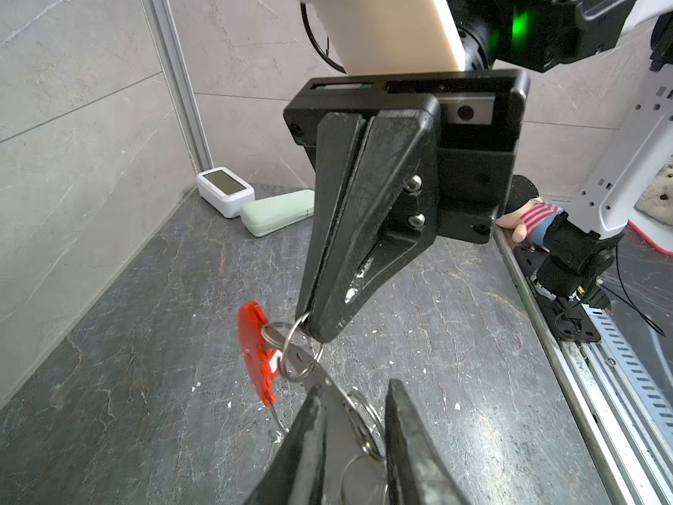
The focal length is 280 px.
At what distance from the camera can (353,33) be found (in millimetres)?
106

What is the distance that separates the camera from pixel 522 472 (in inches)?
12.45

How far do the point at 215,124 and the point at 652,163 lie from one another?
79.9 centimetres

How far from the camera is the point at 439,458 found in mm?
65

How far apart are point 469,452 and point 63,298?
0.592 metres

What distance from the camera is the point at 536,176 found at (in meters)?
0.685

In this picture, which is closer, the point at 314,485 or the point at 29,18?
the point at 314,485

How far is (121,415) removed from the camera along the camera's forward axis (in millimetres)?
364

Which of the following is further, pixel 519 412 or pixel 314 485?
pixel 519 412

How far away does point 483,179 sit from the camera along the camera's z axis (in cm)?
11.3

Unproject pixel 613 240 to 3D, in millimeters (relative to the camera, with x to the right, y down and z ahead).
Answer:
(402, -16, 381)

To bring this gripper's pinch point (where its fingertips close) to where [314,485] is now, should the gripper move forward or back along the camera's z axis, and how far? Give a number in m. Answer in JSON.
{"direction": "back", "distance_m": 0.019}

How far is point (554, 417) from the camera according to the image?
1.160 feet

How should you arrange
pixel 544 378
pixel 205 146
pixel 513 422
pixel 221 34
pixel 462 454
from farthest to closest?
1. pixel 205 146
2. pixel 221 34
3. pixel 544 378
4. pixel 513 422
5. pixel 462 454

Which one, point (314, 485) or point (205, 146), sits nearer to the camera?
point (314, 485)

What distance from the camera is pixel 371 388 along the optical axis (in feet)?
1.252

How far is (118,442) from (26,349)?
192 millimetres

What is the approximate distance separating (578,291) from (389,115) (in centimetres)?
56.4

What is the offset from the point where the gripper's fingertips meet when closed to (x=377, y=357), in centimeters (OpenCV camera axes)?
(5.4, 9.4, 31.5)

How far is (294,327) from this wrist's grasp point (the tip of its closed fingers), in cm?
3.1

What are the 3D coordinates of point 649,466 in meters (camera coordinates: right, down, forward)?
(0.366, 0.234, 0.315)

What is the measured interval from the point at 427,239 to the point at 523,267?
50.2 centimetres

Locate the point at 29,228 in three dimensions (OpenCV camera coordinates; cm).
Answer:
(-40.0, -3.1, 40.0)

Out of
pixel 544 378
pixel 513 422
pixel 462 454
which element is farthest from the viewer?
pixel 544 378

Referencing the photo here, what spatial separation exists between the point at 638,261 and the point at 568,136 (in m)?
0.292

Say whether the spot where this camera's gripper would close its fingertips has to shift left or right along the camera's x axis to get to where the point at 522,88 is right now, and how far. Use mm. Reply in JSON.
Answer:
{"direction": "right", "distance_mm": 58}

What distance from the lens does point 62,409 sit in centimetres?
37.0
